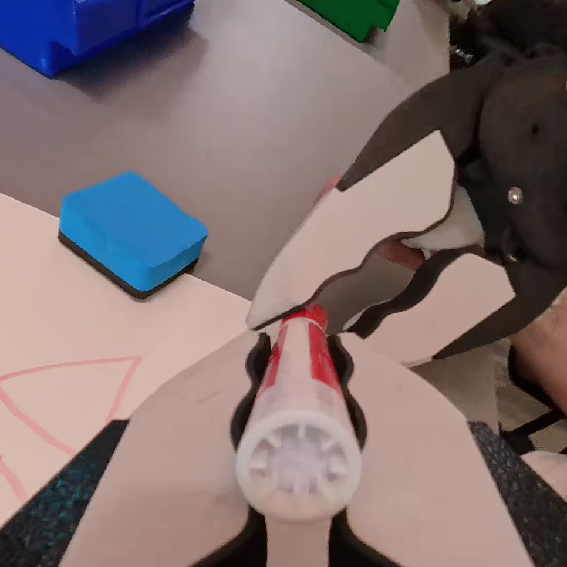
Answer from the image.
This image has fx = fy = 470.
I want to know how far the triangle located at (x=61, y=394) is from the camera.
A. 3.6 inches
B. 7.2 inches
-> B. 7.2 inches
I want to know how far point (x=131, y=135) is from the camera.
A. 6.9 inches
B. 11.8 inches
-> B. 11.8 inches
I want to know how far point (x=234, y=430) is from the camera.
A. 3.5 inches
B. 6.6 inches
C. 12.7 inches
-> A. 3.5 inches
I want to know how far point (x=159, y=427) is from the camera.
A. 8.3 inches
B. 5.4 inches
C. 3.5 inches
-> C. 3.5 inches
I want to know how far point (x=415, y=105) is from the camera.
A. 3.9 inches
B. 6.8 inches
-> B. 6.8 inches
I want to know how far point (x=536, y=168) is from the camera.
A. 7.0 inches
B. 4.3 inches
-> A. 7.0 inches
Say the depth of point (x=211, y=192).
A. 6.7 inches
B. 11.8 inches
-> B. 11.8 inches
